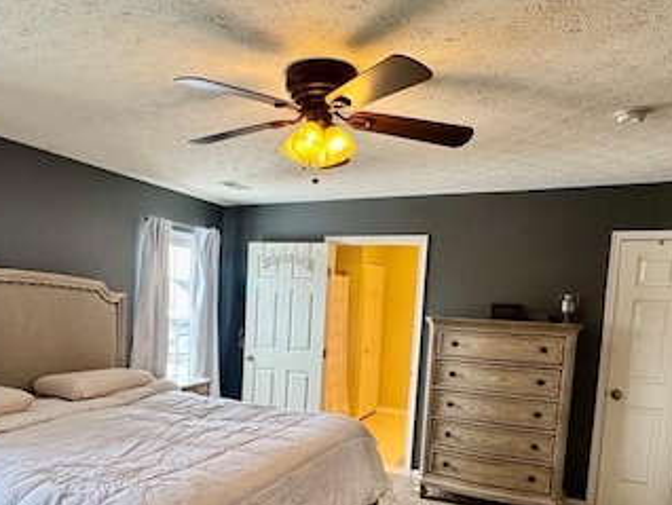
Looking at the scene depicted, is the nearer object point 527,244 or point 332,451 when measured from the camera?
point 332,451

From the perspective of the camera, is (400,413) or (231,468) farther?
(400,413)

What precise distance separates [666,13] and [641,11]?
8 centimetres

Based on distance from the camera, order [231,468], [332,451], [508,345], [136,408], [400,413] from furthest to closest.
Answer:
[400,413], [508,345], [136,408], [332,451], [231,468]

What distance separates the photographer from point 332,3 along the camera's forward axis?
74.8 inches

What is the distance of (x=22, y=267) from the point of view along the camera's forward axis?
3505 millimetres

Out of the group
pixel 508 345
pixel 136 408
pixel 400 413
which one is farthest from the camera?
pixel 400 413

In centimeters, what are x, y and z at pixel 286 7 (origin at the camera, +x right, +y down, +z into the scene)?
(-17, -74, 192)

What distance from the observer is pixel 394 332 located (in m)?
7.69

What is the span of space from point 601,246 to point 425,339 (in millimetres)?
1440

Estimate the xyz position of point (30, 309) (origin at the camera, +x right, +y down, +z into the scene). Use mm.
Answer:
(-1970, 372, 3415)

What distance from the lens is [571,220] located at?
4.48 m

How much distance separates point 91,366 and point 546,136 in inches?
127

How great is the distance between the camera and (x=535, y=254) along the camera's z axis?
4545 millimetres

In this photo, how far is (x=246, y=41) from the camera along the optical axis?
216 centimetres

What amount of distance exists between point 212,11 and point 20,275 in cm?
230

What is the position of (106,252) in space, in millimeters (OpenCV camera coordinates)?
(-1765, 20, 4196)

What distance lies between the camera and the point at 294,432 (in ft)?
8.74

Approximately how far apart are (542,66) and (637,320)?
2.56 metres

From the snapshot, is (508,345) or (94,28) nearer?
(94,28)

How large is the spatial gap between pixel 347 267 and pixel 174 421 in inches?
159

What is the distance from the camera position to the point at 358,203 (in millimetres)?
5139

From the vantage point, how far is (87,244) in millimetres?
4028
